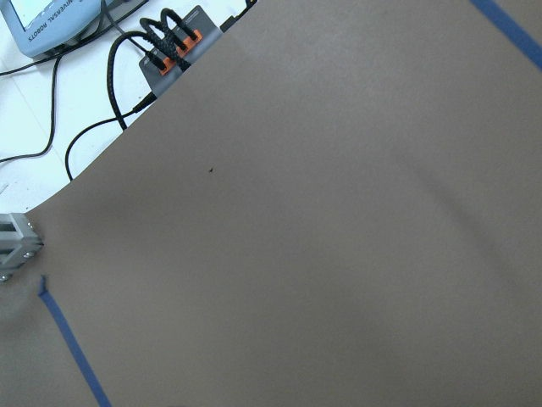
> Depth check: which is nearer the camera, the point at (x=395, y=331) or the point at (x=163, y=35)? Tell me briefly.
Going with the point at (x=395, y=331).
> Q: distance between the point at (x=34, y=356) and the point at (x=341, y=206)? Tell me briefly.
I get 295 mm.
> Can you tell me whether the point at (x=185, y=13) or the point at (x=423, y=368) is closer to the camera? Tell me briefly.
It looks like the point at (x=423, y=368) is nearer.
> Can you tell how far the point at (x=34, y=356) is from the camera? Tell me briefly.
Roughly 340 mm from the viewpoint.
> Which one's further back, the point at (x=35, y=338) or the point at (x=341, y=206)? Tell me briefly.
I think the point at (x=35, y=338).
